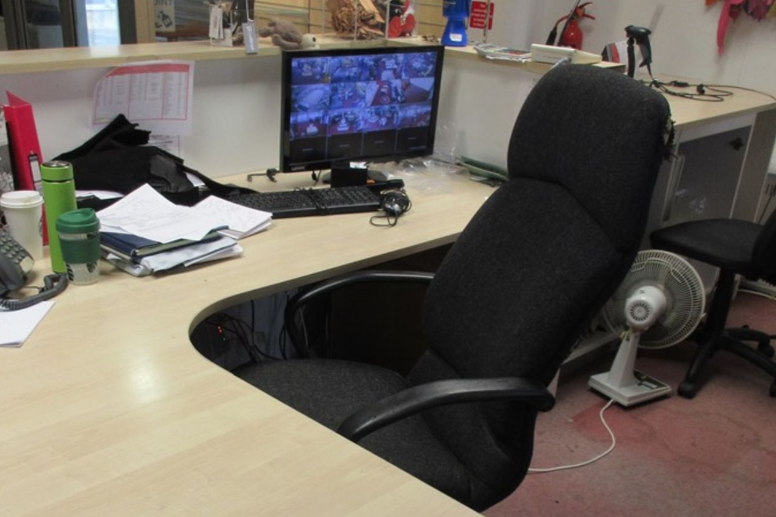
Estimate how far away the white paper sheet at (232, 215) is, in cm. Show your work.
Edges: (194, 207), (266, 229)
True span ~ 18.6 cm
Span in the image = sqrt((266 - 194)**2 + (229 - 207)**2) = 75 px
Focal length ~ 810 px
Depth = focal length * true span / span in the image = 810 * 18.6 / 75 = 200.9 cm
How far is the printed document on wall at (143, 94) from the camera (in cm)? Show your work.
Edges: (93, 98), (193, 98)
True span ~ 26.8 cm
Span in the image = 193 - 93 = 100 px
Depth = focal length * true span / span in the image = 810 * 26.8 / 100 = 217.1 cm
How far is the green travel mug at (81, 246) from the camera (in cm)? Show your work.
Edges: (74, 209), (89, 283)
True span ~ 15.0 cm
Span in the image = sqrt((89 - 74)**2 + (283 - 209)**2) = 76 px
Depth = focal length * true span / span in the image = 810 * 15.0 / 76 = 159.9 cm
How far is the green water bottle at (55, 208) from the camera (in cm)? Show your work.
Edges: (52, 161), (63, 273)
True span ~ 23.0 cm
Span in the image = sqrt((63 - 52)**2 + (273 - 161)**2) = 113 px
Depth = focal length * true span / span in the image = 810 * 23.0 / 113 = 164.9 cm
